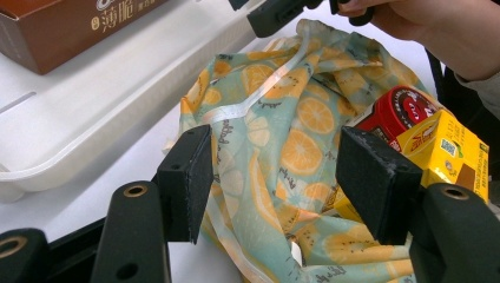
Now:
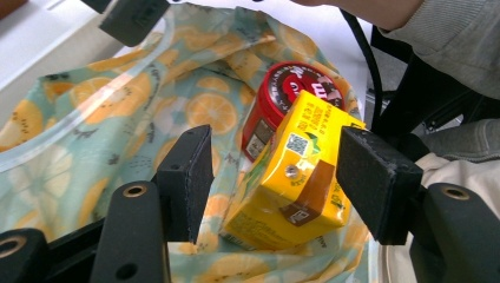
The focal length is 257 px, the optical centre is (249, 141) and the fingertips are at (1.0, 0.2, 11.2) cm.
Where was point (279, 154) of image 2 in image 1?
[437, 151]
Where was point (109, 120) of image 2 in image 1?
[287, 98]
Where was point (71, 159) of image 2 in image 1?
[265, 120]
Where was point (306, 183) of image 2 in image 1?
[457, 177]
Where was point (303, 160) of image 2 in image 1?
[454, 160]
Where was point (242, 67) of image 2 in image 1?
[346, 82]
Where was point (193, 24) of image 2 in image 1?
[320, 38]
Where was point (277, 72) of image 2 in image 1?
[398, 92]
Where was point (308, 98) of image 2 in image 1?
[448, 116]
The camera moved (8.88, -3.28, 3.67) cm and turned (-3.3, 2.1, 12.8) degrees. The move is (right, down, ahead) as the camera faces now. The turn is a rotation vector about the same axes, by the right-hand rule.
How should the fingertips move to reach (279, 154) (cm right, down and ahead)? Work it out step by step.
Same point in image 1: (437, 151)
Lens distortion: small
With the camera's turn undone = (437, 151) rotated by (3.3, -2.1, -12.8) degrees = (420, 96)
Disparity in x = 420 - 279 = 141 px
Pixels from centre = 420 - 249 = 171 px
Depth = (focal length · move right - pixels from centre · move ahead) / disparity = (257 · 8.88 - 171 · 3.67) / 141 = (2282.16 - 627.57) / 141 = 1654.59 / 141 = 11.7 cm
Right of the camera = (x - centre x) · depth / focal length = (279 - 249) · 11.7 / 257 = 1.4 cm
Down from the camera = (y - centre y) · depth / focal length = (154 - 141) · 11.7 / 257 = 0.6 cm
Offset = (right, down, depth) - fingertips = (1.4, 0.6, 11.7) - (1.0, 0.2, 11.2) = (0.4, 0.4, 0.5) cm
Between the fingers? yes
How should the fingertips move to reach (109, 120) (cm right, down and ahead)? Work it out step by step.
Same point in image 1: (287, 98)
Lens distortion: small
With the camera's turn undone = (287, 98) rotated by (3.3, -2.1, -12.8) degrees = (266, 77)
Disparity in x = 266 - 109 = 157 px
Pixels from centre = 266 - 249 = 17 px
Depth = (focal length · move right - pixels from centre · move ahead) / disparity = (257 · 8.88 - 17 · 3.67) / 157 = (2282.16 - 62.39) / 157 = 2219.77 / 157 = 14.1 cm
Right of the camera = (x - centre x) · depth / focal length = (109 - 249) · 14.1 / 257 = -7.7 cm
Down from the camera = (y - centre y) · depth / focal length = (120 - 141) · 14.1 / 257 = -1.2 cm
Offset = (right, down, depth) - fingertips = (-7.7, -1.2, 14.1) - (1.0, 0.2, 11.2) = (-8.7, -1.4, 2.9) cm
Between the fingers? no
